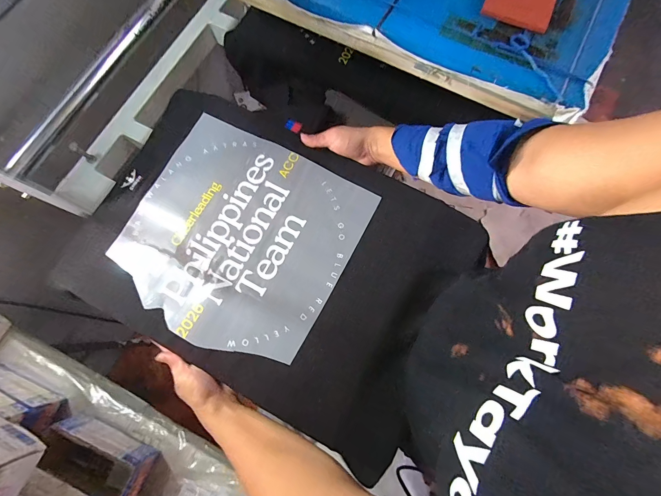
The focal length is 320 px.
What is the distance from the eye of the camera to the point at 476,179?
1.360 ft

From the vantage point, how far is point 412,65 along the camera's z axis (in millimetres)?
496

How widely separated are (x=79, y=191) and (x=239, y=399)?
1.836ft

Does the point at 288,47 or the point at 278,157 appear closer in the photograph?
the point at 278,157

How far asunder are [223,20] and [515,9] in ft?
2.212

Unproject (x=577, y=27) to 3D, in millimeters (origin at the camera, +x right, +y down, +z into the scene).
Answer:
(361, -323, 473)

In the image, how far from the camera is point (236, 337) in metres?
0.480

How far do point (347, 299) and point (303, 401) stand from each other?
160mm

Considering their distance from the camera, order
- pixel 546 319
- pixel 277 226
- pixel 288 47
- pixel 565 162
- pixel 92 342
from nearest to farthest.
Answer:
pixel 546 319 < pixel 565 162 < pixel 277 226 < pixel 288 47 < pixel 92 342

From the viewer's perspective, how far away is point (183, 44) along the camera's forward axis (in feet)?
2.539

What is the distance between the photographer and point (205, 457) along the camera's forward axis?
56.8cm

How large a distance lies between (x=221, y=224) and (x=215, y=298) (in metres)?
0.120

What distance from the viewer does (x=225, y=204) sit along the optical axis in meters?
0.531

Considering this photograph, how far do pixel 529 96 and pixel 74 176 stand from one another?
876mm

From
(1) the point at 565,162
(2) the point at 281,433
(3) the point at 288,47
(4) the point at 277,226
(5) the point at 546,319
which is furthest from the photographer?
(3) the point at 288,47

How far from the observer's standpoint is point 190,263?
19.93 inches

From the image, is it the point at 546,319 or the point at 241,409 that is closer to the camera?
the point at 546,319

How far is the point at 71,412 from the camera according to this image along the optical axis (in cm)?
56.9

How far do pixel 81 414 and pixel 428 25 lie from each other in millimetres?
882

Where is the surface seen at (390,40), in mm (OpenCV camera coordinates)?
(89, -308, 472)

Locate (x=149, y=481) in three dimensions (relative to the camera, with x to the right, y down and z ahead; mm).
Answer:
(-316, 407, 550)

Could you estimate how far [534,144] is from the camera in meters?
0.354

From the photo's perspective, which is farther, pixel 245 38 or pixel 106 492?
pixel 245 38
